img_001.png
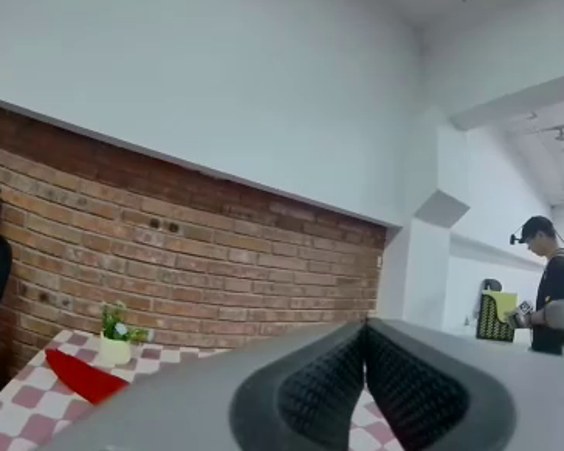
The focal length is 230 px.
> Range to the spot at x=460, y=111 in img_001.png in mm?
997mm
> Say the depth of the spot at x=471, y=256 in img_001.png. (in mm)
1713mm
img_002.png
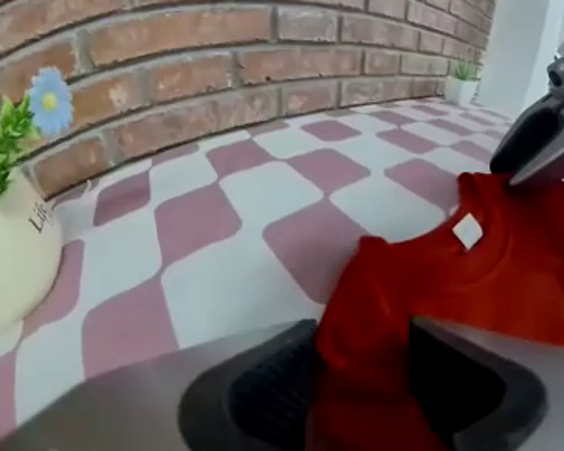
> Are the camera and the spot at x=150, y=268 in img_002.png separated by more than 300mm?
no
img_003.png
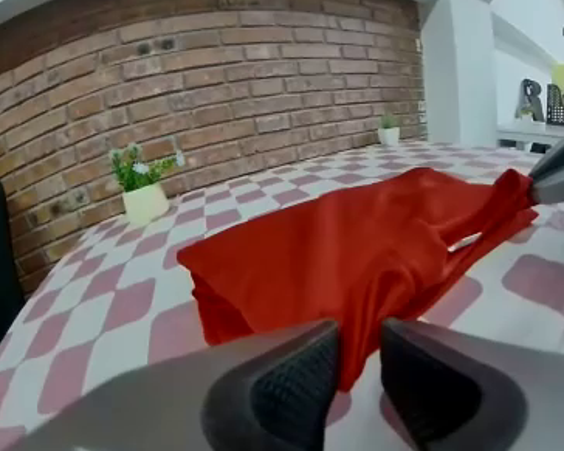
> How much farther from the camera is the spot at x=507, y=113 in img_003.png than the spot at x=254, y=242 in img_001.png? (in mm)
154mm
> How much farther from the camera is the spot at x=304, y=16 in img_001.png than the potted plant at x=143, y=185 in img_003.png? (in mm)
442mm
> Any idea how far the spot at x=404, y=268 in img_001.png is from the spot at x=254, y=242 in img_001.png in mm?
766mm
